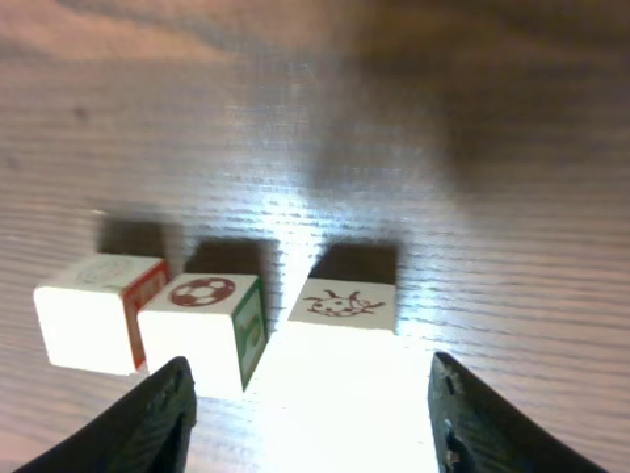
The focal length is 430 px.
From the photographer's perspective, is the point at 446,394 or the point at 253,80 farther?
the point at 253,80

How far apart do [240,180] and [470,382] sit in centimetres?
9.6

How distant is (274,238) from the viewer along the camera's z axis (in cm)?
14.8

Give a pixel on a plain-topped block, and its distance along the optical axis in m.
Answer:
[91, 322], 0.137 m

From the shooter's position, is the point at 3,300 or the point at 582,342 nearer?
the point at 582,342

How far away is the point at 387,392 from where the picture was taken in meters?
0.161

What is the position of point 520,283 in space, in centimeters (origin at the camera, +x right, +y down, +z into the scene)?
(6.6, 1.5, 13.8)

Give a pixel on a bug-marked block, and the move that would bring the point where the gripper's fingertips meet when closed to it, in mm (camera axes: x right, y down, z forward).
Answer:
(339, 305), offset (10, -13, 38)

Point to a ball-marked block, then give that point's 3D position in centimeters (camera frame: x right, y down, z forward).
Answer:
(202, 327), at (-3.5, 2.8, 13.0)

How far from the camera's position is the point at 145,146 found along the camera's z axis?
0.478 ft

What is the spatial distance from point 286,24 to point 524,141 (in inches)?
3.05

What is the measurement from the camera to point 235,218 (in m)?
0.148

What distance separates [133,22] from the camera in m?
0.133

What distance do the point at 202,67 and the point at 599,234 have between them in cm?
13.2

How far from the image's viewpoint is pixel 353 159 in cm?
13.5

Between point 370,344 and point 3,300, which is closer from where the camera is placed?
point 370,344

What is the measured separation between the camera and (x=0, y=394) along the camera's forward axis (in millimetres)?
203

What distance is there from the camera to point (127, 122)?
144 millimetres

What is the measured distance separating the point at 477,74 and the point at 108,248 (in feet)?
0.466

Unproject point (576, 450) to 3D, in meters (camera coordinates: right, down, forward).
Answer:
(0.094, 0.077, 0.155)
